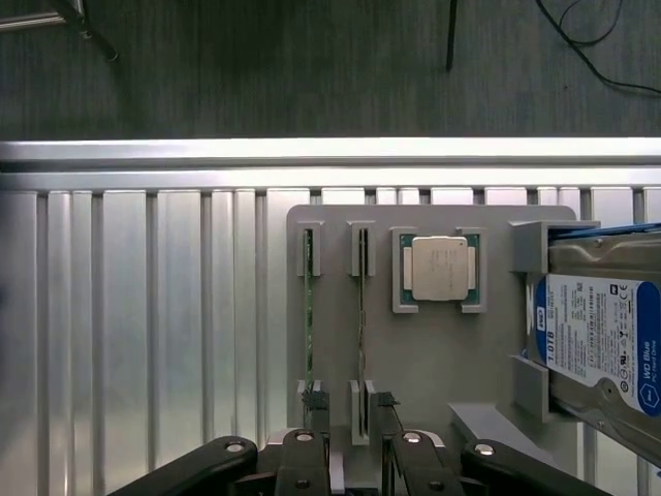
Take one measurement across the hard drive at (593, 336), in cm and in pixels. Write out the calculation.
Physical span ≈ 10.5 cm
Edge pixels: (593, 229), (593, 426)
Span in pixels = 426 − 229 = 197 px
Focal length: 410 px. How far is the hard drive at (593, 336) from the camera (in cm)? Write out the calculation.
Depth = focal length × physical span ÷ span in pixels = 410 × 10.5 ÷ 197 = 21.9 cm
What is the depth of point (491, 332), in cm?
28.8
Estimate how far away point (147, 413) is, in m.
0.291
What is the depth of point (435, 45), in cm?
116.4
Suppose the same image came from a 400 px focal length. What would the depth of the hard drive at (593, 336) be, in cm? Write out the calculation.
Depth = focal length × physical span ÷ span in pixels = 400 × 10.5 ÷ 197 = 21.3 cm
